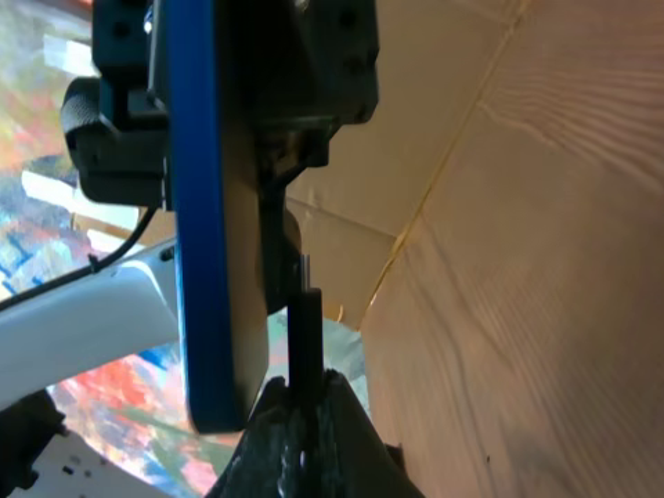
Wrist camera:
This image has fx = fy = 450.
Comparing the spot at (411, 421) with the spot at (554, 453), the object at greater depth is the spot at (411, 421).
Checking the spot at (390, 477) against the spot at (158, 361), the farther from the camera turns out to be the spot at (158, 361).
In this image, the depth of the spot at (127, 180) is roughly 227 millimeters.
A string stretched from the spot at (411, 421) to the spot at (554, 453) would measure 245 millimeters.
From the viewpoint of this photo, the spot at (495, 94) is 662 millimeters away.
